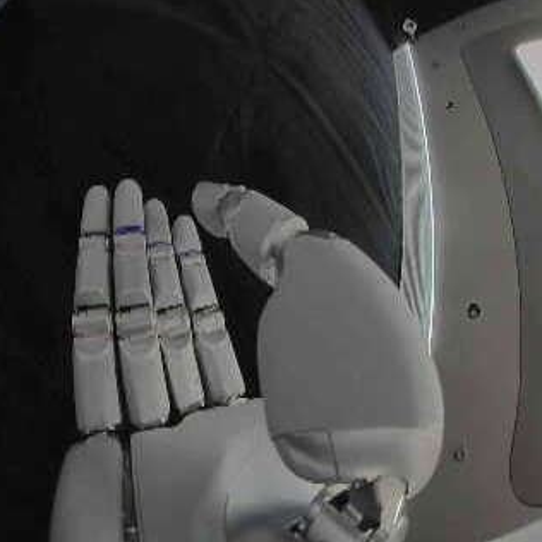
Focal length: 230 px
For the spot at (177, 26) versus the spot at (271, 47), closer to the camera is the spot at (177, 26).
The spot at (330, 59) sits 113cm from the camera.
The distance between the lens and the spot at (199, 54) is 61cm.
In the real scene, the spot at (330, 59) and the spot at (271, 47) are separated by 51cm, point to point.
As the crow flies, the spot at (199, 54) to the spot at (270, 52) is 36cm.
From the viewpoint of this photo, the spot at (213, 79) is 65cm away.
The direct distance between the spot at (213, 79) and the spot at (177, 26) works out to 20cm.
The spot at (234, 38) appears at a camera distance of 70cm.
